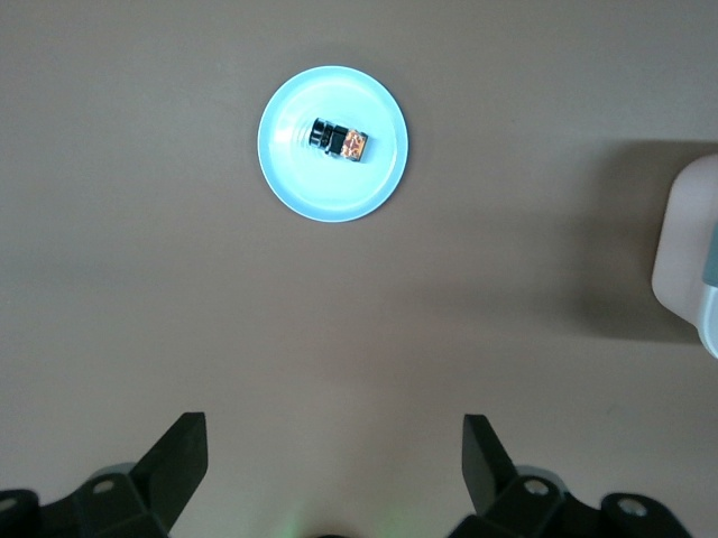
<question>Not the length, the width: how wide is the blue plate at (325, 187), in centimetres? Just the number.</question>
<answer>18.4</answer>
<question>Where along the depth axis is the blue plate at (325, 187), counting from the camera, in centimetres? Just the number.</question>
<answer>55.6</answer>
